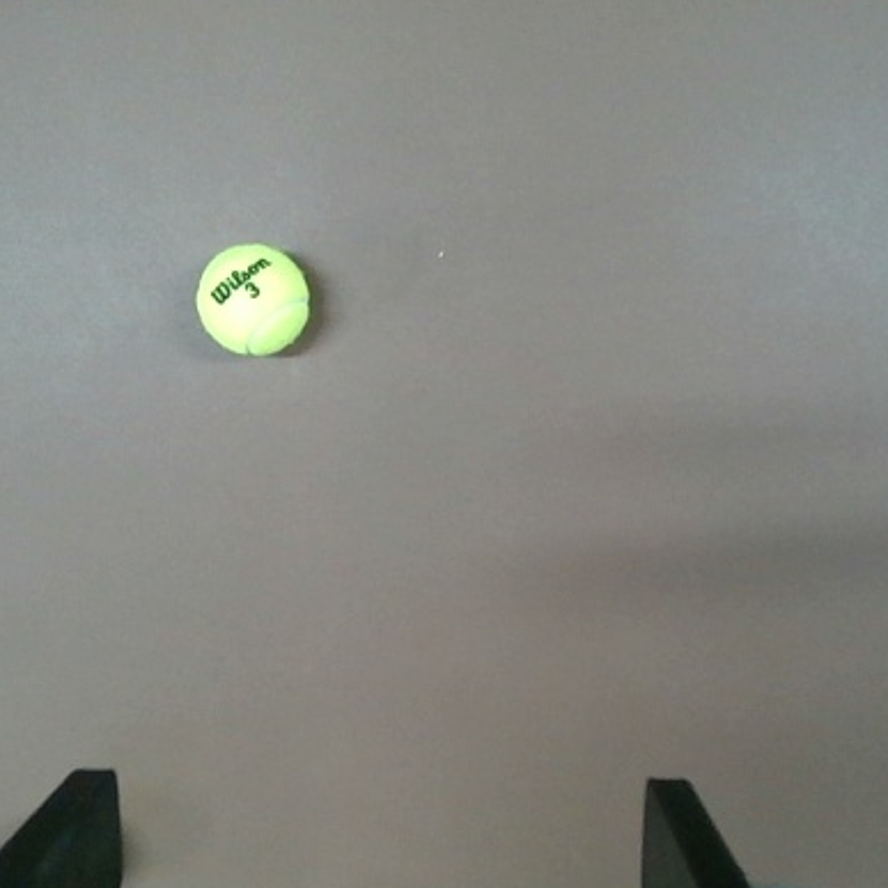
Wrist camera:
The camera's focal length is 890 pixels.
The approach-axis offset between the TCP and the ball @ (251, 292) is 0.384m.
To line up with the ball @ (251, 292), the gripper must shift left.
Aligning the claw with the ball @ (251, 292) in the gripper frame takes 0.103m left and 0.149m up.
